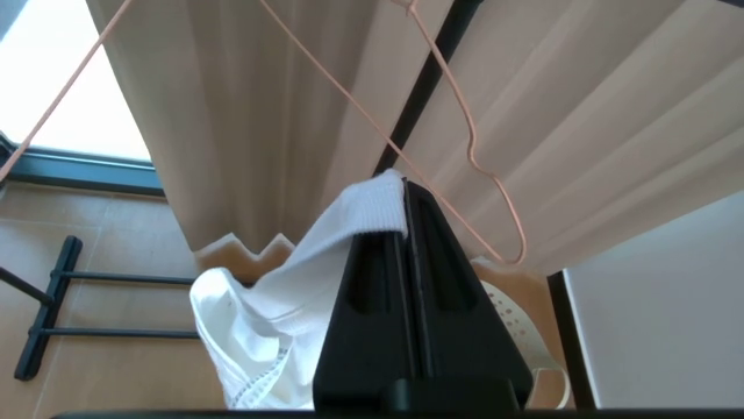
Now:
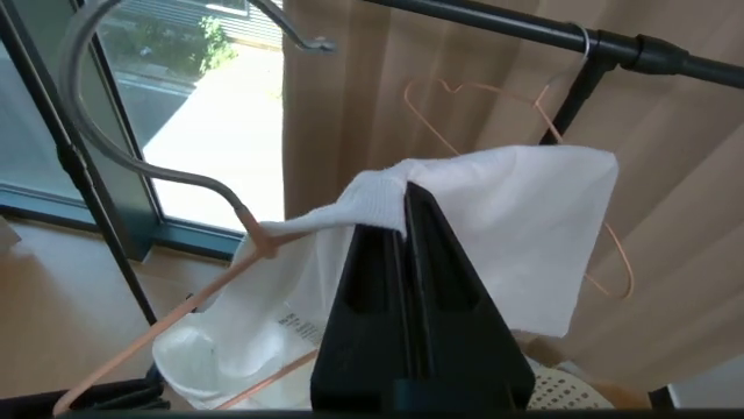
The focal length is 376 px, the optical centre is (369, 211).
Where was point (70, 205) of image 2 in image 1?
out of view
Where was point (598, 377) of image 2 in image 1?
[506, 269]
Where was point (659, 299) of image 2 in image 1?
[562, 203]
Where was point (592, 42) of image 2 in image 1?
out of view
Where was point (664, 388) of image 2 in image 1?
[560, 272]
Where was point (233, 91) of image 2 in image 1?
out of view
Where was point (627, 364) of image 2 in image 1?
[531, 257]
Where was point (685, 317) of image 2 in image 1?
[583, 215]
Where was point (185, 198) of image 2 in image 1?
[33, 121]
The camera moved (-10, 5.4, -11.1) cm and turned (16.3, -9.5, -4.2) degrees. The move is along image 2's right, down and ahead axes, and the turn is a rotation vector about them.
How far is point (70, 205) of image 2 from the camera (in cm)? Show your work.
In image 1: out of view, so can't triangulate
Depth ≈ 142.0 cm
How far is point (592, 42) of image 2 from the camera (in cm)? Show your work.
In image 1: out of view, so can't triangulate
Depth ≈ 34.3 cm
